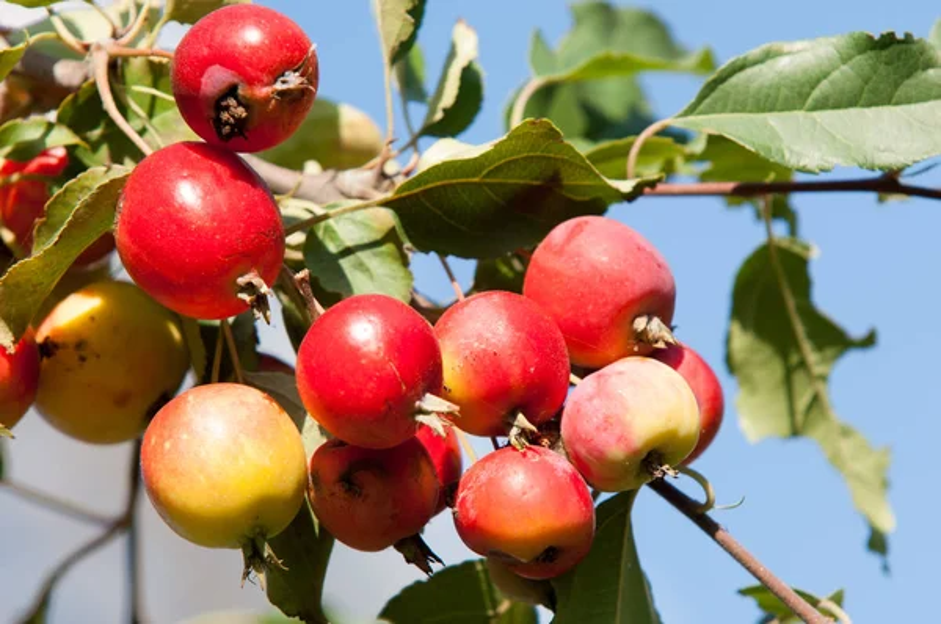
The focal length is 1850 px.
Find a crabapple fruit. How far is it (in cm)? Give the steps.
Pixel: (199, 231)
Opposite edges: (149, 156), (264, 312)
Apparent size = √((264 − 149)² + (312 − 156)²) = 194 px
Real size ≈ 3.8 cm
Distance from the camera = focal length × real size ÷ apparent size = 1850 × 3.8 ÷ 194 = 36.2 cm
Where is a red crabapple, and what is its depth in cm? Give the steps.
Pixel: (225, 468)
Opposite edges: (181, 395), (276, 554)
Apparent size = √((276 − 181)² + (554 − 395)²) = 185 px
Real size ≈ 3.7 cm
Distance from the camera = focal length × real size ÷ apparent size = 1850 × 3.7 ÷ 185 = 37.0 cm
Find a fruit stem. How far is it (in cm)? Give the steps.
Pixel: (110, 99)
Opposite edges: (91, 46), (145, 154)
Apparent size = √((145 − 91)² + (154 − 46)²) = 121 px
Real size ≈ 2.8 cm
Distance from the camera = focal length × real size ÷ apparent size = 1850 × 2.8 ÷ 121 = 42.8 cm
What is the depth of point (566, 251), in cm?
40.2
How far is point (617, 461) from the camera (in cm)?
38.1
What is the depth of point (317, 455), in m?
0.381
